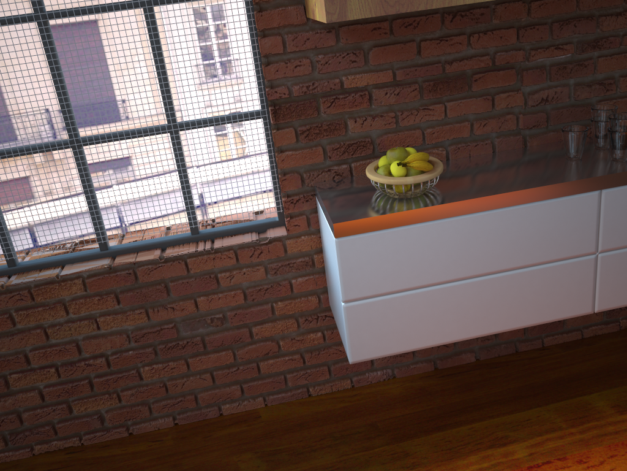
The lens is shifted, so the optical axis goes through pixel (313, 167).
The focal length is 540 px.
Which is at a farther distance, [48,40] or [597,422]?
[597,422]

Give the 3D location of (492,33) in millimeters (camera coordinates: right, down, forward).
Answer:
(582, -436, 1752)

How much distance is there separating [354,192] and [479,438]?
0.94m

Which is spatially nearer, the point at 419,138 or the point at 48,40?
the point at 48,40

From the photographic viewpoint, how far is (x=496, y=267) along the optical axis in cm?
162

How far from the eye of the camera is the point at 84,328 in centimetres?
185

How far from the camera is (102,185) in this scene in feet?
17.0

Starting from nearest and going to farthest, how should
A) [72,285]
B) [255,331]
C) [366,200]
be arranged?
[366,200]
[72,285]
[255,331]

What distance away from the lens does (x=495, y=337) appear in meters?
2.15

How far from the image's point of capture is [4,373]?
6.11 feet

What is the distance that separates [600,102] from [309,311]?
4.18 feet

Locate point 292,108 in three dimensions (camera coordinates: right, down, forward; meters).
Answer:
(-0.07, -0.19, 1.73)

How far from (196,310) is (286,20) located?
104 centimetres

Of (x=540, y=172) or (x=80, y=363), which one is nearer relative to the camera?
(x=540, y=172)

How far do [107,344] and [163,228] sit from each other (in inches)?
17.5

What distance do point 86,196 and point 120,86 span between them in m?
3.48

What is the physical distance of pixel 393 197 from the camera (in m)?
1.62

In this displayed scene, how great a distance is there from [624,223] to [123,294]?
163 cm

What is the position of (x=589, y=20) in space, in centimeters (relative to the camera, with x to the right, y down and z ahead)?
(92, -49, 179)

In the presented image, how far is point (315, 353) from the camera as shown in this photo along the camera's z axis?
6.64 feet

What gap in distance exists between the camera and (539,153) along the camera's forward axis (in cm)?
182

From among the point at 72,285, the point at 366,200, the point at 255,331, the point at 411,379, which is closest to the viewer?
the point at 366,200

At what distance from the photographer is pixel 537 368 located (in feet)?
6.80
